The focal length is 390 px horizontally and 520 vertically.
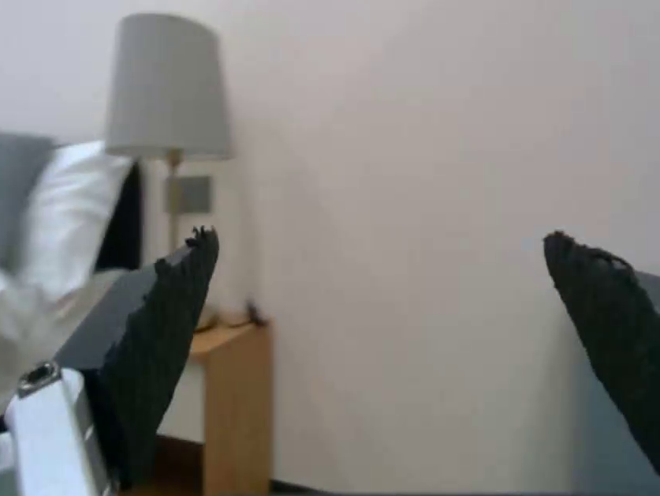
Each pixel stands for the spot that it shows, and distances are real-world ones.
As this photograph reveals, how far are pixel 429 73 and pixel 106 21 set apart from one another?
43.52 inches

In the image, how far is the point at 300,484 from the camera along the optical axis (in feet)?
3.85

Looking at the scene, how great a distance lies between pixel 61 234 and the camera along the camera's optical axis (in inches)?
43.28

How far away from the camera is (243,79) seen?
1195 mm

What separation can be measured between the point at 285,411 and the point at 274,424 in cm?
5.2

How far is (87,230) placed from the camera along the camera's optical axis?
115.6cm

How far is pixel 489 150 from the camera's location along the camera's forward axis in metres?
0.98

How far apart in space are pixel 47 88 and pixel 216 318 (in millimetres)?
995

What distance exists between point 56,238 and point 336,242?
2.551 feet

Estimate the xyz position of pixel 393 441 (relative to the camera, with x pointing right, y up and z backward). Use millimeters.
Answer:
(181, -413, -1089)

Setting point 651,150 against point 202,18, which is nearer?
point 651,150

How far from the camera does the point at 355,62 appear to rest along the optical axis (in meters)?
1.08

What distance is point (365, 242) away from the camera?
43.17 inches

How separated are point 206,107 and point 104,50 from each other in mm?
645

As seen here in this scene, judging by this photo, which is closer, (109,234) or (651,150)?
(651,150)

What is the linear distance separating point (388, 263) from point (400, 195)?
5.75 inches

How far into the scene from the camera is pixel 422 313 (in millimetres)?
1052

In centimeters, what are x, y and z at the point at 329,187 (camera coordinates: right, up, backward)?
(-0.1, 13.2, -112.4)

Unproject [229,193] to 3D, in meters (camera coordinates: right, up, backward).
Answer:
(-0.316, 0.128, -1.231)

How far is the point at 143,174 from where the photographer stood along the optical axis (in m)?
1.32
